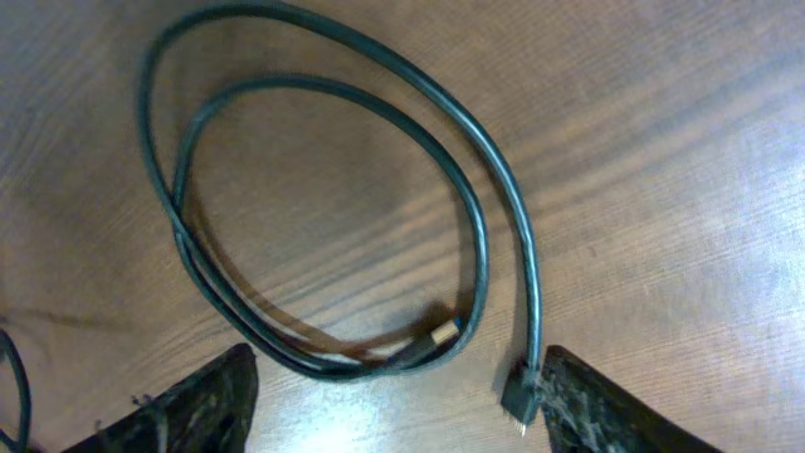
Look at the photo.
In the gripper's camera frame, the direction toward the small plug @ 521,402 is down.
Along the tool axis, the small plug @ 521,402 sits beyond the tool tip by 6 cm.
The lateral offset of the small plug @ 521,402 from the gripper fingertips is 5 cm to the right.
